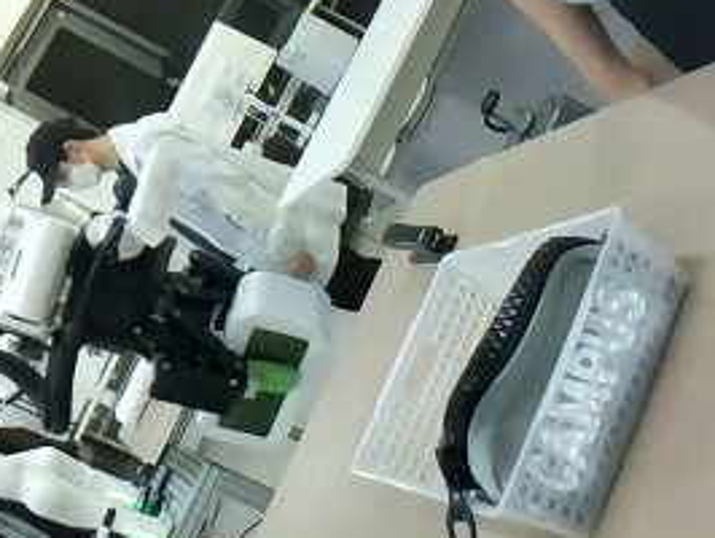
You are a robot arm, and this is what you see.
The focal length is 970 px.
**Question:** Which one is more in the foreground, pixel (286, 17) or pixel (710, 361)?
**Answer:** Pixel (710, 361), by the look of it.

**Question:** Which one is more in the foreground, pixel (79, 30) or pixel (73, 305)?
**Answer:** Pixel (73, 305), by the look of it.

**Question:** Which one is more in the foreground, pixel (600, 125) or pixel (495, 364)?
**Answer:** Pixel (495, 364), by the look of it.

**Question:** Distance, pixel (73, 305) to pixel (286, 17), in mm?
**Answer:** Approximately 5571 mm.

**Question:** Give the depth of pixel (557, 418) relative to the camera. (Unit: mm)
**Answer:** Somewhere near 580 mm.

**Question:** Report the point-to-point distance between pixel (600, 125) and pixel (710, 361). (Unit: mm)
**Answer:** roughly 372 mm

